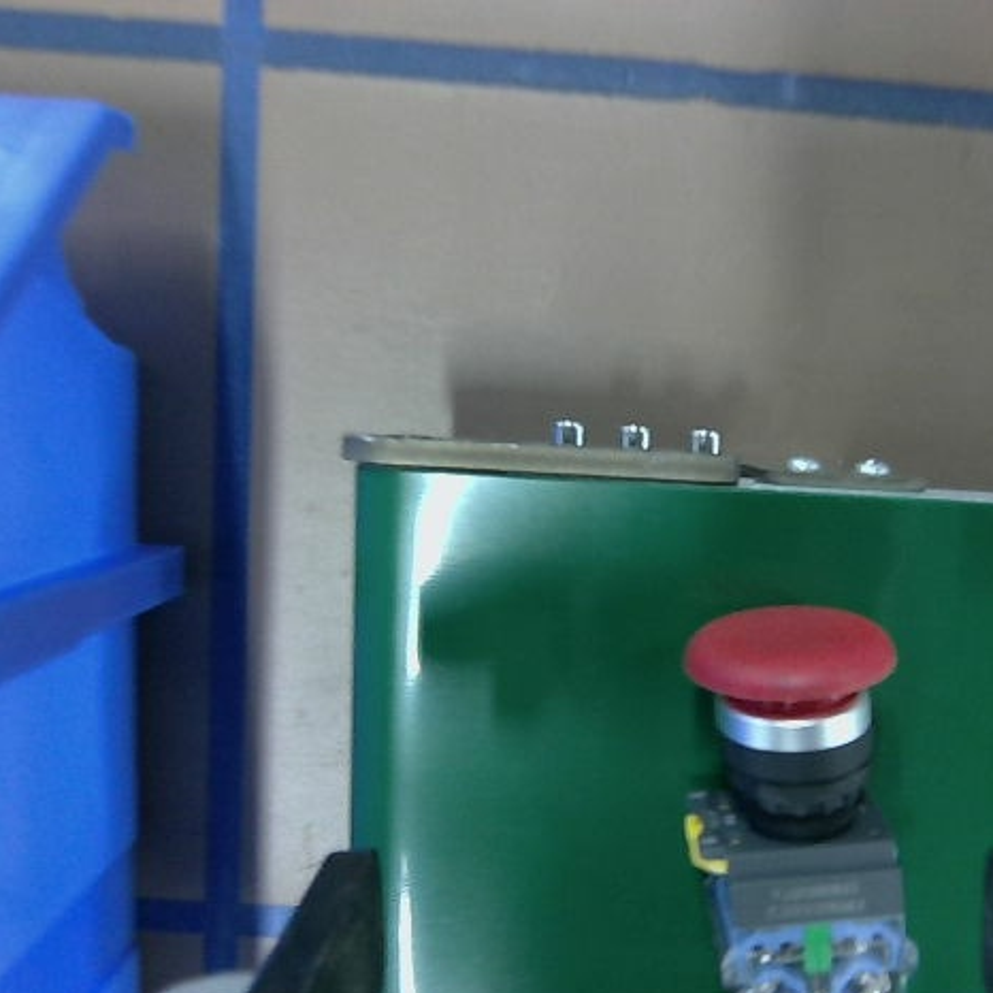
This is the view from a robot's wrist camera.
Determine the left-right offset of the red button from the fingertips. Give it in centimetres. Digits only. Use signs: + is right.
2.1
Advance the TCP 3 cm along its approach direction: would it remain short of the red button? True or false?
True.
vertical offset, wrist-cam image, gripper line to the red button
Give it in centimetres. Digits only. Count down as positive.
-2.3
